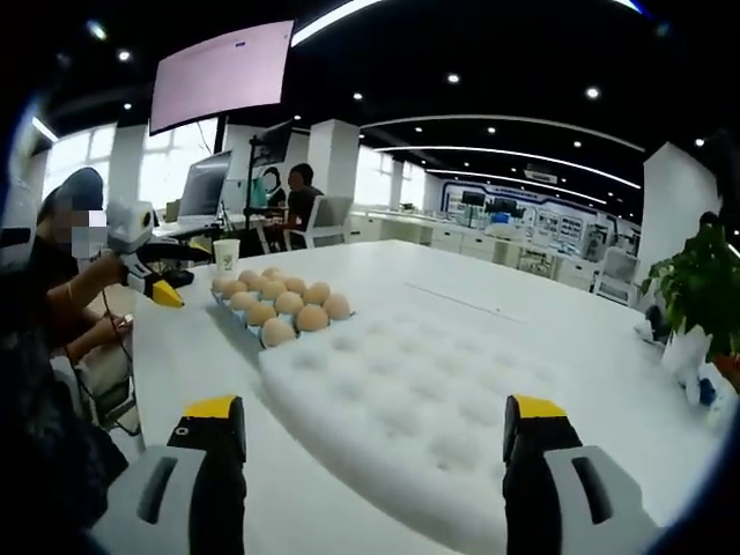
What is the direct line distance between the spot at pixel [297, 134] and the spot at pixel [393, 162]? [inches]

93.5 in.

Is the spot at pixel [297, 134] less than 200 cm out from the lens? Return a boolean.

False

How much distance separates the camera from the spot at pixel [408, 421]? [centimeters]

16.7 cm.

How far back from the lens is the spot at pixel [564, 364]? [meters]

0.284 m.

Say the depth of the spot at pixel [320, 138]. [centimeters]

401.3 cm.

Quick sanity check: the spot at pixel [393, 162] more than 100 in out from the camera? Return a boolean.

True

